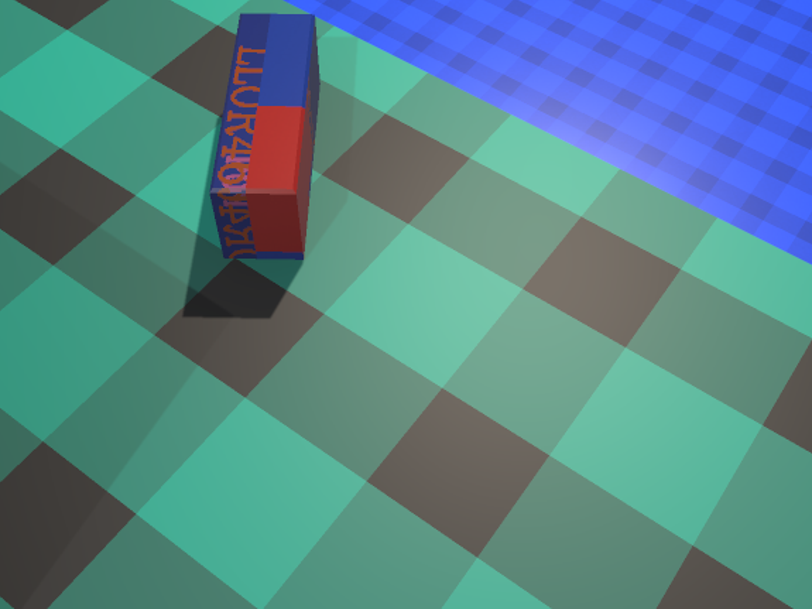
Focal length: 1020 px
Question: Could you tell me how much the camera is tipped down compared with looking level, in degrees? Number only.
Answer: 55

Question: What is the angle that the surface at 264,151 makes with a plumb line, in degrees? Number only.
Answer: 90

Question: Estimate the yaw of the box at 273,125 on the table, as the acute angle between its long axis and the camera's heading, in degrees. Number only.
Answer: 0

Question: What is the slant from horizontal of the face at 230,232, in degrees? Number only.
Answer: 90

